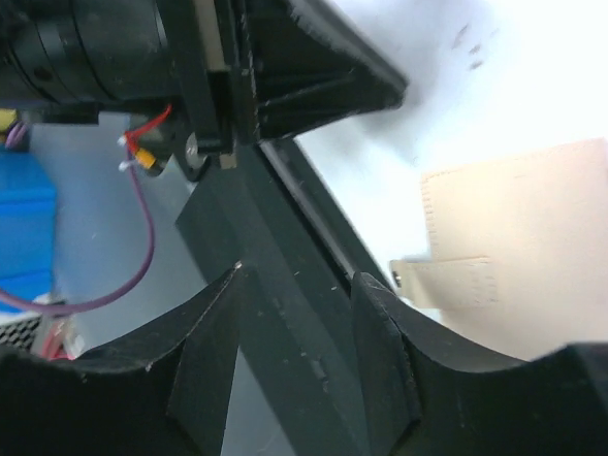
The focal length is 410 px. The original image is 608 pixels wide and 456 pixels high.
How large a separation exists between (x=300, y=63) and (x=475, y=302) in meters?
0.139

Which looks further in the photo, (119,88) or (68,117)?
(68,117)

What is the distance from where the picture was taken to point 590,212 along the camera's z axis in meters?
0.176

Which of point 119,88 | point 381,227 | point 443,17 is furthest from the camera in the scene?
point 381,227

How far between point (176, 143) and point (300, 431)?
0.892ft

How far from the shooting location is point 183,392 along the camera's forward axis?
0.250 feet

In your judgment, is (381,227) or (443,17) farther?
(381,227)

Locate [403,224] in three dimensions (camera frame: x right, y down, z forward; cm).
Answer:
(5.8, -0.2, 23.8)

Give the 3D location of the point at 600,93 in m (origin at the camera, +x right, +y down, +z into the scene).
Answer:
(0.125, -0.057, 0.169)

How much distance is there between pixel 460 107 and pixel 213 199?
0.725ft

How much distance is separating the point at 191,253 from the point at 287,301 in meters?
0.128

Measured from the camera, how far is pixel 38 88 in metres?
0.152

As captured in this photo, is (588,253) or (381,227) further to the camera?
(381,227)

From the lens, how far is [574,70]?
174 millimetres

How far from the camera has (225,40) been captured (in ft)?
0.452

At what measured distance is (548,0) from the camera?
0.579ft

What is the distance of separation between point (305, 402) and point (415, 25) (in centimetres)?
26.8

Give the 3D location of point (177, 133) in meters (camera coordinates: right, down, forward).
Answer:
(-0.117, -0.087, 0.373)

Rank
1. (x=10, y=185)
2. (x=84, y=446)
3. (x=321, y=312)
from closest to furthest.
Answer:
1. (x=84, y=446)
2. (x=321, y=312)
3. (x=10, y=185)

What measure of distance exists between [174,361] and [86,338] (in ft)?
2.172

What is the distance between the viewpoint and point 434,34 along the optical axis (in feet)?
0.696

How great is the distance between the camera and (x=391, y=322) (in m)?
0.094

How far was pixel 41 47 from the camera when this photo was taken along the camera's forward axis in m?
0.140
